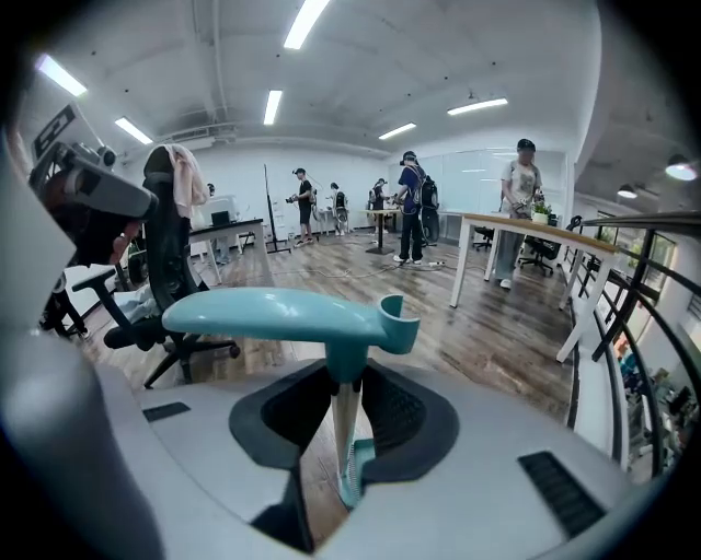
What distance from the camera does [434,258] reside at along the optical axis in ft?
8.27

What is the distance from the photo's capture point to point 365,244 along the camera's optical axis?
3598 mm

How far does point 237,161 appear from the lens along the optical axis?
3.30 m

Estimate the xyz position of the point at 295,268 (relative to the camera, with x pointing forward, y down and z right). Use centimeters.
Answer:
(234.6, -13.4, -81.8)

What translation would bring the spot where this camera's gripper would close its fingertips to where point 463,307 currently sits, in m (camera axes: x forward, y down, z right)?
(1.144, 0.207, 0.973)

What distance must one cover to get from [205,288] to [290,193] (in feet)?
14.56

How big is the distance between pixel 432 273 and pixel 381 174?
520.2 centimetres

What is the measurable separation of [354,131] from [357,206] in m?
2.42

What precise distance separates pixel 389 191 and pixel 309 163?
3.04 meters

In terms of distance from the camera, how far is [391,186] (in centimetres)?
554.5

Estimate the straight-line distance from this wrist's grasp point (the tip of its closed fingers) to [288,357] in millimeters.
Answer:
958

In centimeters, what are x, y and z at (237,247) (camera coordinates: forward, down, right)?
(403.1, -83.1, -316.0)

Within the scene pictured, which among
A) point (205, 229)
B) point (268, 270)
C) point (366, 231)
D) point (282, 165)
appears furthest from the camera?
point (366, 231)

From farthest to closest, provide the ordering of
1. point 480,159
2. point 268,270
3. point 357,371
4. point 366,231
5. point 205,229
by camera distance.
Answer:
point 366,231 → point 480,159 → point 268,270 → point 205,229 → point 357,371

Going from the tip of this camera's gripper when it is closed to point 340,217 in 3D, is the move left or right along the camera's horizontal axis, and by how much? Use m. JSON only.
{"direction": "left", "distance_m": 0.310}

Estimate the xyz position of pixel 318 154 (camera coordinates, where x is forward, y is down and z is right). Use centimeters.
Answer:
(427.9, -371.5, -99.5)

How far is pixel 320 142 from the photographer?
153.15 inches

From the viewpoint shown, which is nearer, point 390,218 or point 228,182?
point 228,182

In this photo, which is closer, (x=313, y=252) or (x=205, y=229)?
(x=205, y=229)

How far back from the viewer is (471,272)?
1925 mm

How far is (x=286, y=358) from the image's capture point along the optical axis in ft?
2.90

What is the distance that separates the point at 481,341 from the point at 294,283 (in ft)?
5.98

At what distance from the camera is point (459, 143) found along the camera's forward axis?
3.19m

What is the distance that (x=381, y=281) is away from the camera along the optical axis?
5.938ft

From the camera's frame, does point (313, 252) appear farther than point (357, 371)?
Yes

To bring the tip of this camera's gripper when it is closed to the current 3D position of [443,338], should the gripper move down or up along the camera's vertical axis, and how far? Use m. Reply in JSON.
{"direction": "down", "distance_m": 0.346}

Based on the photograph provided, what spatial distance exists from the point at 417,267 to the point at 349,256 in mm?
1135
